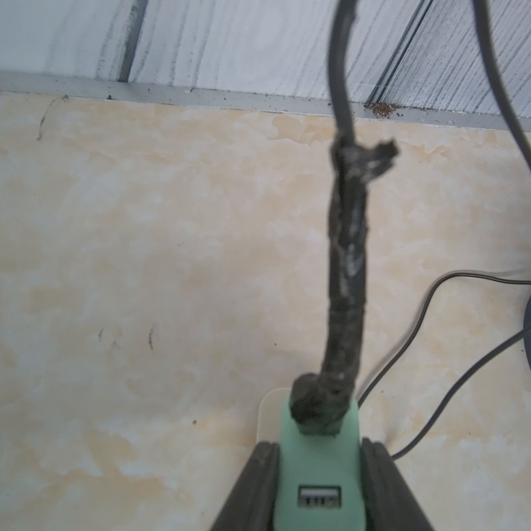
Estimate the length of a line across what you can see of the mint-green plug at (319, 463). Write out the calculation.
True size ~ 1.9 cm
Opposite edges: (278, 463), (360, 463)
Apparent size = 360 - 278 = 82 px
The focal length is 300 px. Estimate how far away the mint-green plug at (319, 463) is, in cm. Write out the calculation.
Depth = focal length * true size / apparent size = 300 * 1.9 / 82 = 7.0 cm
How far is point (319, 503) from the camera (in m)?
0.064
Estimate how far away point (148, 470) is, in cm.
15.3
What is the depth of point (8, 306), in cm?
16.9
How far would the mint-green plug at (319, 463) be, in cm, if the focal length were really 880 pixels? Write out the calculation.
Depth = focal length * true size / apparent size = 880 * 1.9 / 82 = 20.4 cm
